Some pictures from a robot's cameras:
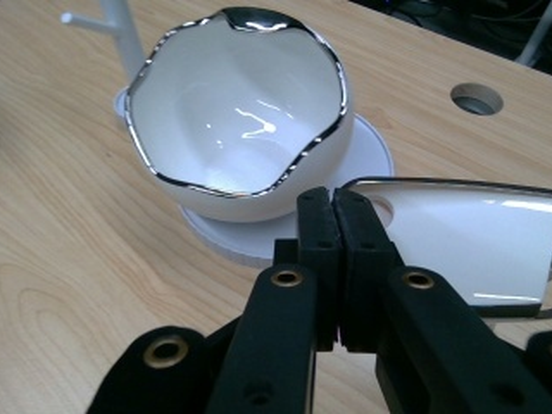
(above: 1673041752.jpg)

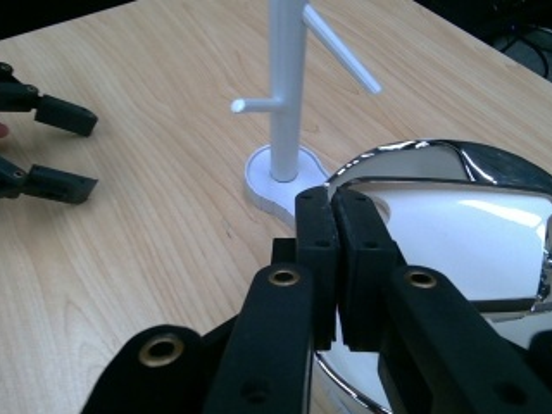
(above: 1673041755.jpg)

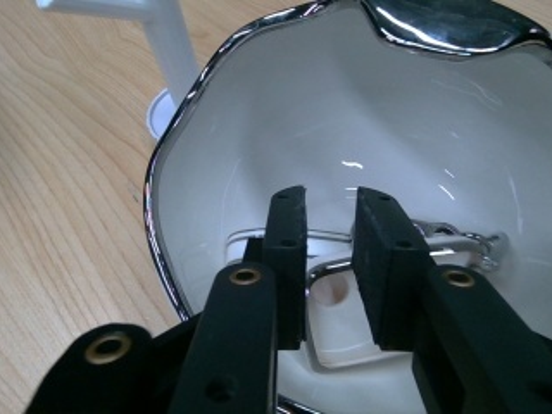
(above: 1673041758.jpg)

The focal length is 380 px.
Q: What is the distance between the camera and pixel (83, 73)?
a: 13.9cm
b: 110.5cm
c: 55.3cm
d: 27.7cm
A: d
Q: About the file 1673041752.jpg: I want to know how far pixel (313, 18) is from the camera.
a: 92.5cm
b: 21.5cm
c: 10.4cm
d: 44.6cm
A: d
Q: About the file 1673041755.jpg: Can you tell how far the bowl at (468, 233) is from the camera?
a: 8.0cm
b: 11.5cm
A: b
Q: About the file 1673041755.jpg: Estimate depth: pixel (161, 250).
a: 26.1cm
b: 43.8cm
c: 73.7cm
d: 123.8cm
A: a
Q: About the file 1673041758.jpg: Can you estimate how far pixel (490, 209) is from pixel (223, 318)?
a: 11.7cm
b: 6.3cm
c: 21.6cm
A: a
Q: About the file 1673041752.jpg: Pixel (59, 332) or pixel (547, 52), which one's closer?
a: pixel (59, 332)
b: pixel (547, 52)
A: a
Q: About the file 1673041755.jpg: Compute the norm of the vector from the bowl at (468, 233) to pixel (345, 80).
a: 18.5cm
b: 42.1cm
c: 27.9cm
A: c
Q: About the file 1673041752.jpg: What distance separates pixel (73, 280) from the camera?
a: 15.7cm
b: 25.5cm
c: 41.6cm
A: b
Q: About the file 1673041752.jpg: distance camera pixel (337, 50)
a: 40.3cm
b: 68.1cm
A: a
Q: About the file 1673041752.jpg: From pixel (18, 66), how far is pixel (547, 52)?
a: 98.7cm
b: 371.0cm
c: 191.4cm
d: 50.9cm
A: c
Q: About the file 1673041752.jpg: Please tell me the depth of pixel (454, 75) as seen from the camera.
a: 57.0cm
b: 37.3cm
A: b
